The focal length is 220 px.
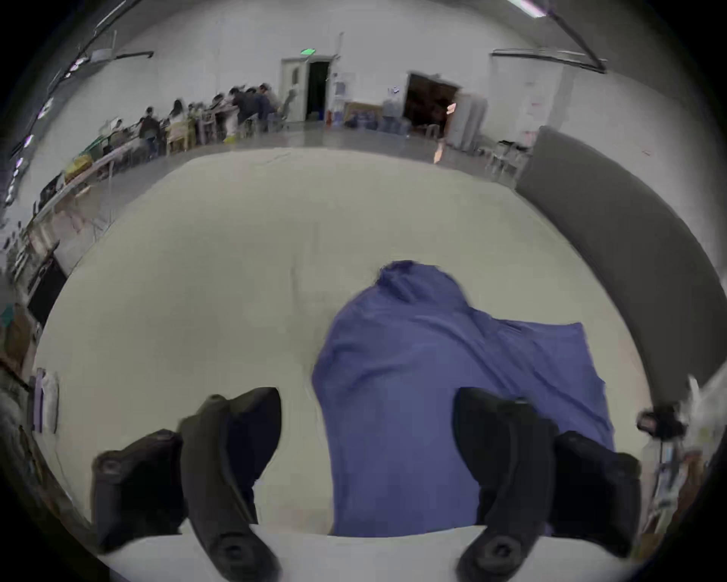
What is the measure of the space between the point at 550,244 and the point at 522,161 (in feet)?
20.49

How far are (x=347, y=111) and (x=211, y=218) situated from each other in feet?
20.26

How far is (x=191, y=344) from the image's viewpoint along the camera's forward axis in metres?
0.24

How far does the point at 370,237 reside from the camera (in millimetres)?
456

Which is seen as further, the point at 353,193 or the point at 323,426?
the point at 353,193

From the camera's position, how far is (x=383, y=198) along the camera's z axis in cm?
59.8

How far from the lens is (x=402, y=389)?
0.21 meters

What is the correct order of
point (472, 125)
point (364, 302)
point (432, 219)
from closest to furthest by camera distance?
point (364, 302) < point (432, 219) < point (472, 125)

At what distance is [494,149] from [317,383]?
7050mm

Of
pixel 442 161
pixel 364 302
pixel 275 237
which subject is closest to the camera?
pixel 364 302

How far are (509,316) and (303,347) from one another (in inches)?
15.00

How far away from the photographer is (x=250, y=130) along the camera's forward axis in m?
3.24

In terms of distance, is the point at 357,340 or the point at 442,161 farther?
the point at 442,161

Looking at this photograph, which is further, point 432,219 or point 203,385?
point 432,219

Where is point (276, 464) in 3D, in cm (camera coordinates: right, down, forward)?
(-9.6, 18.9, 17.4)

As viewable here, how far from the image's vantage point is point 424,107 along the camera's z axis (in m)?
5.00

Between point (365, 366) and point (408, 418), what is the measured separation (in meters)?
0.08

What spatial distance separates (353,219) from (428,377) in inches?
15.92

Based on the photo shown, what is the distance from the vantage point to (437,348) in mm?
218

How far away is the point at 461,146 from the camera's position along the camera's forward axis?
194.53 inches

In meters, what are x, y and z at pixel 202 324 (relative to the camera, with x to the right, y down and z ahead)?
(-0.245, 0.050, 0.267)

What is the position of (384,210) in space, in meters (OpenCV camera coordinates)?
(0.054, -0.215, 0.548)

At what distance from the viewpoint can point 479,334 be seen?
309mm
